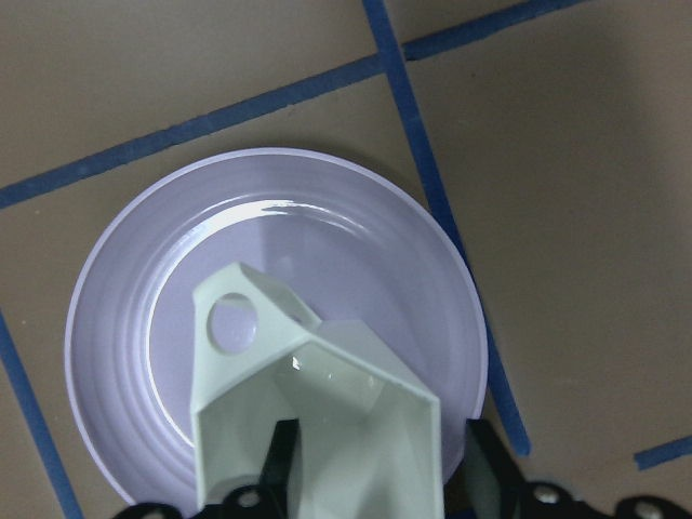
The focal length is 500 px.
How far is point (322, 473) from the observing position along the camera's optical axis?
0.247 metres

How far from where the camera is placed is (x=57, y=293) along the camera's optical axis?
0.260 metres

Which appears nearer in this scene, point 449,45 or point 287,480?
point 287,480

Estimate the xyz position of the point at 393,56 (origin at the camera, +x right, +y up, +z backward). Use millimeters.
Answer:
(21, 100, -248)

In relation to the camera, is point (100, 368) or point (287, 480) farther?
point (100, 368)

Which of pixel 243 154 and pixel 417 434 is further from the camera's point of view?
pixel 243 154

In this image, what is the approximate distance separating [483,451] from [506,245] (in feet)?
0.464

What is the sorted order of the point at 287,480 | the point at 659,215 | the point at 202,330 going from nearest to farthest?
1. the point at 287,480
2. the point at 202,330
3. the point at 659,215

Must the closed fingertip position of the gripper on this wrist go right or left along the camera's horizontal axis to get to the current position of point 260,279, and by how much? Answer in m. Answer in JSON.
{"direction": "left", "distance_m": 0.044}

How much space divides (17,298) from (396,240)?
0.199 meters

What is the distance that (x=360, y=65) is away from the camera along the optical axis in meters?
0.248

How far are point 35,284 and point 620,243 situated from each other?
30.2 centimetres

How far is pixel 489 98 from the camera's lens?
249 mm

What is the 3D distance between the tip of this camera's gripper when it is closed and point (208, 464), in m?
0.059

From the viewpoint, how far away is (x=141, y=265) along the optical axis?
24.8cm

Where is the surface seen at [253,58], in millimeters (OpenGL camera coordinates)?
(-48, 99, -249)

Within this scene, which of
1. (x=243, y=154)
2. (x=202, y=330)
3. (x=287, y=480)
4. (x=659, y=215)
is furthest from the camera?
(x=659, y=215)

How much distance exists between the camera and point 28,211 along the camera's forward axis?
25.6 centimetres

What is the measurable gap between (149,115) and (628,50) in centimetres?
24.1

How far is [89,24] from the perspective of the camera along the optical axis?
0.248m

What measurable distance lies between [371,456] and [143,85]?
217 millimetres

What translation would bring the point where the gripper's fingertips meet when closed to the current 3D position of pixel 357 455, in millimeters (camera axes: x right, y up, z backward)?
(-9, -41, -91)

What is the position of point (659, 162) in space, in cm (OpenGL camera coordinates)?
(15.5, 4.8, -25.1)

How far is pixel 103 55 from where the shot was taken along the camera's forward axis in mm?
249

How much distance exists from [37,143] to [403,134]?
0.610 ft

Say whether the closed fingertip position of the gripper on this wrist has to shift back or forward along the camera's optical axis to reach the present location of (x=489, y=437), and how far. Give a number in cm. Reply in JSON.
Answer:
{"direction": "back", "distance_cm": 2.0}

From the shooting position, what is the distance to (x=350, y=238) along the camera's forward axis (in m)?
0.250
